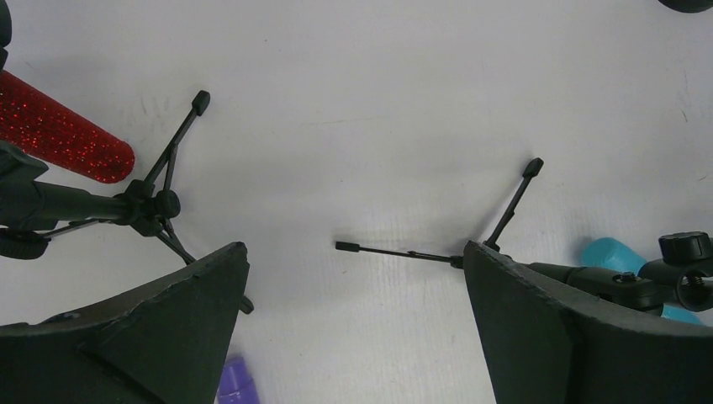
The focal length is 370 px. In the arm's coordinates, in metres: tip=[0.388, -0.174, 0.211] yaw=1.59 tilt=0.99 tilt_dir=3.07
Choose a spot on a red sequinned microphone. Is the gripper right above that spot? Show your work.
Red sequinned microphone: at (50, 132)
Going straight down, the gripper lands at: (335, 246)
Gap right in the image ~ -0.182 m
Gap up in the image ~ 0.072 m
Image right, in the arm's axes = (cos(yaw), sin(yaw)) = (cos(1.59), sin(1.59)) = (-0.019, 1.000)
Image up, in the arm's axes = (-sin(yaw), cos(yaw)) = (-1.000, -0.019)
Move = gap right * image right + gap up * image up = -0.182 * (-0.019, 1.000) + 0.072 * (-1.000, -0.019) = (-0.069, -0.183) m
Target = tip + move = (0.388, -0.174) + (-0.069, -0.183) = (0.319, -0.357) m
Length of the move = sqrt((-0.069)**2 + (-0.183)**2) = 0.196 m
Lined up (within 0.02 m)? 0.196 >= 0.02, so no
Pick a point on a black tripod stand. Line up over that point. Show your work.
Black tripod stand: at (38, 204)
Going straight down, the gripper lands at: (335, 246)
Gap right in the image ~ -0.144 m
Gap up in the image ~ 0.021 m
Image right, in the arm's axes = (cos(yaw), sin(yaw)) = (cos(1.59), sin(1.59)) = (-0.019, 1.000)
Image up, in the arm's axes = (-sin(yaw), cos(yaw)) = (-1.000, -0.019)
Move = gap right * image right + gap up * image up = -0.144 * (-0.019, 1.000) + 0.021 * (-1.000, -0.019) = (-0.018, -0.144) m
Target = tip + move = (0.388, -0.174) + (-0.018, -0.144) = (0.370, -0.318) m
Length of the move = sqrt((-0.018)**2 + (-0.144)**2) = 0.145 m
Lined up to begin with (within 0.02 m)? 0.145 >= 0.02, so no
